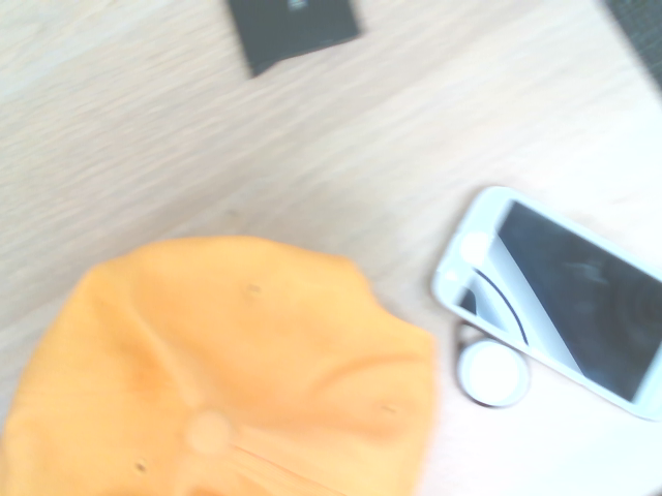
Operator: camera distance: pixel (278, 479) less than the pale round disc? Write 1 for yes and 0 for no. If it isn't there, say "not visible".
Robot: 1
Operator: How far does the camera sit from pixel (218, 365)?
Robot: Looks like 26.6 centimeters.
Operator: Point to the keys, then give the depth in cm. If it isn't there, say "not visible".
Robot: not visible
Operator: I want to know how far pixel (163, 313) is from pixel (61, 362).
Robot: ~4.6 centimeters
